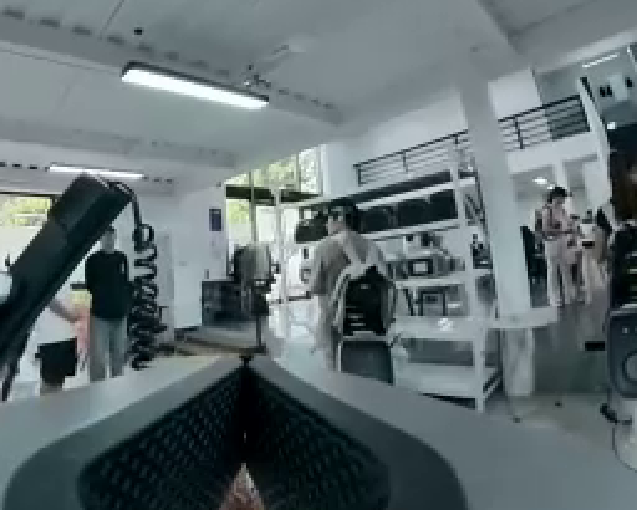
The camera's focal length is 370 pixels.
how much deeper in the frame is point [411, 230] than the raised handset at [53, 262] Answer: 2.90 m
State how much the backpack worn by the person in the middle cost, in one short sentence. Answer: I can't tell the backpack's price from the photo.
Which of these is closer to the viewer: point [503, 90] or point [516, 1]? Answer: point [516, 1]
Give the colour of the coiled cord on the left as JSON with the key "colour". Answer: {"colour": "black"}
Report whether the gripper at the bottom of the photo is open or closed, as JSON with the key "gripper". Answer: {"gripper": "closed"}
